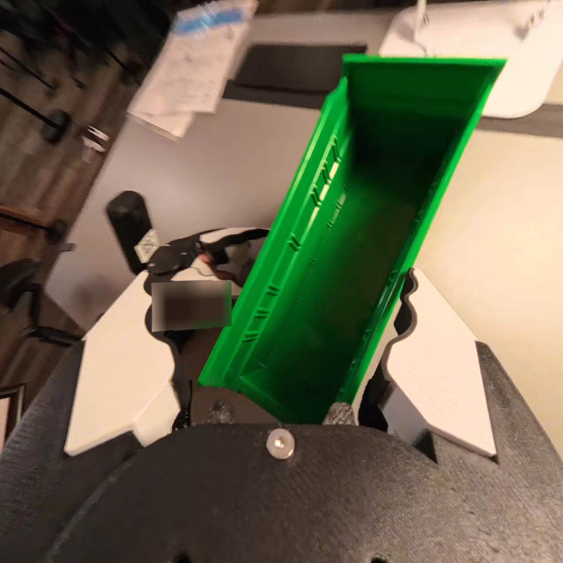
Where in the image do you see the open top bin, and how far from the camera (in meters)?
[381,243], 0.240 meters

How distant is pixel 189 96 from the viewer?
0.525 meters

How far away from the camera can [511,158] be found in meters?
0.294

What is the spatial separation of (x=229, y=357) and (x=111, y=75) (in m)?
3.463

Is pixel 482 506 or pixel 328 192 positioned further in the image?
pixel 328 192

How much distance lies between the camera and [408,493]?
0.044 meters

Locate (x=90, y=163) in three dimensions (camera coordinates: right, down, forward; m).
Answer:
(-1.797, -1.114, 2.229)

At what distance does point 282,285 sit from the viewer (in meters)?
0.225

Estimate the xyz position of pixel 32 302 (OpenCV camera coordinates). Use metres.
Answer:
(-0.524, 0.044, 0.497)

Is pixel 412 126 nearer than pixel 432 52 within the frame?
Yes

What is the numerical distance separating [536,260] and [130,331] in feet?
1.272

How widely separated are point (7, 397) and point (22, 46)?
5029mm

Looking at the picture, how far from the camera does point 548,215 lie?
0.270 m

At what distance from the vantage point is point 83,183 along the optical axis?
220.8 centimetres

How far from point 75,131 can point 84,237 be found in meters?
2.870

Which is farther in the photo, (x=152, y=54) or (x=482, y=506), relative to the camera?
(x=152, y=54)

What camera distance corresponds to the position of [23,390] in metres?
0.512

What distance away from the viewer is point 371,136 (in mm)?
236
